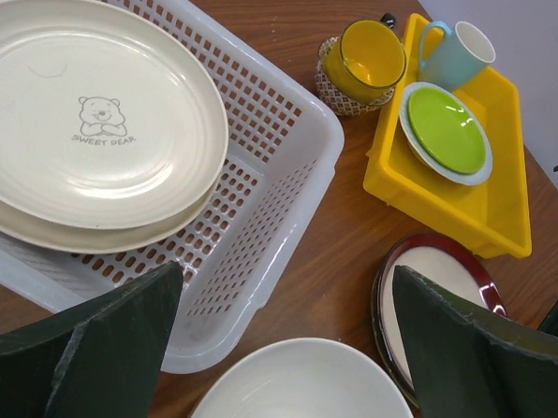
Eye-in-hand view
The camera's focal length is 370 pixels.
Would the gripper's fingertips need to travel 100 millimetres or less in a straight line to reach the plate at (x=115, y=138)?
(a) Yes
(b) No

(b)

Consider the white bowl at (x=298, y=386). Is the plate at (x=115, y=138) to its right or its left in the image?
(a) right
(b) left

(b)

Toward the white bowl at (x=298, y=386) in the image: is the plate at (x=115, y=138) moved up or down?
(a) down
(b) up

(a)

